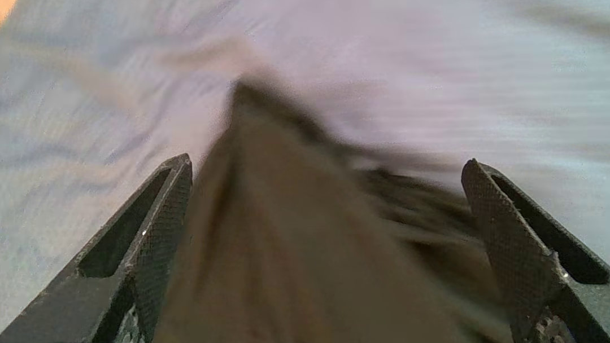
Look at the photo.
Q: If I'm looking through this camera, how far away is pixel x=205, y=238, in cm? Leave out the unit.
A: 25
Q: Say how far pixel x=51, y=297 is from pixel x=451, y=252. [cm] Leave out the unit.
A: 20
Q: Which is more close to camera, pixel x=114, y=243 or pixel x=559, y=17?
A: pixel x=114, y=243
Q: By how much does the camera's distance to pixel x=309, y=291 exceed its distance to pixel x=51, y=297, in cm? Leave out the unit.
A: 16
Q: Checking: how far is pixel x=451, y=252 from my camera right now, in cm? Leave out the unit.
A: 22
Q: How far apart, point to point, are pixel x=205, y=238 and pixel x=114, y=243, in cm? Leave out the unit.
A: 18
